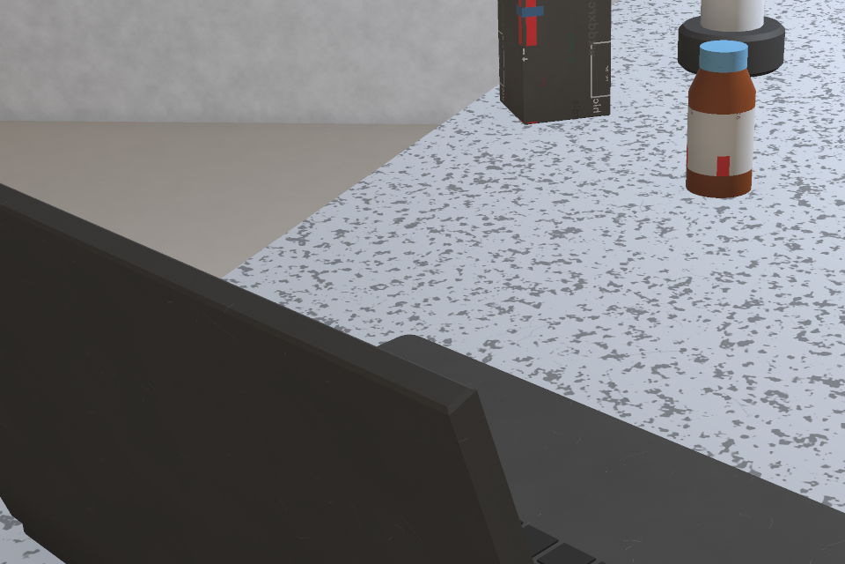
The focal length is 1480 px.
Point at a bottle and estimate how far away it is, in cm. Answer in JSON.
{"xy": [721, 122], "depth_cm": 93.9}
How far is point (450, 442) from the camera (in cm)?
28.6
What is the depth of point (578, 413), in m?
0.679
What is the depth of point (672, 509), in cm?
60.2
